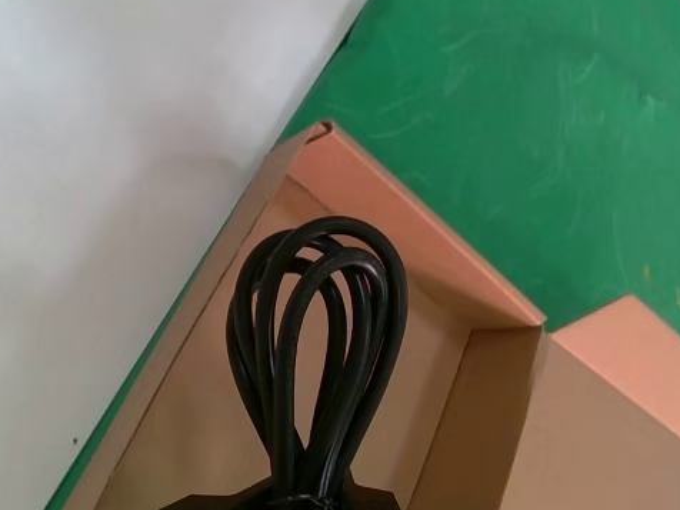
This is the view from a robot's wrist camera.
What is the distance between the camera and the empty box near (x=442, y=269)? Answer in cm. 30.8 centimetres
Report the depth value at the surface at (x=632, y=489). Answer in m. 0.329 metres
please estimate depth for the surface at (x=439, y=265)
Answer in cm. 30.6 centimetres
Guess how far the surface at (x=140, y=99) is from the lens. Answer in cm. 27.1 centimetres
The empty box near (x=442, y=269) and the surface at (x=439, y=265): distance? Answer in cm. 0.3 centimetres
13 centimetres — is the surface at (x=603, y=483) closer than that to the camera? no
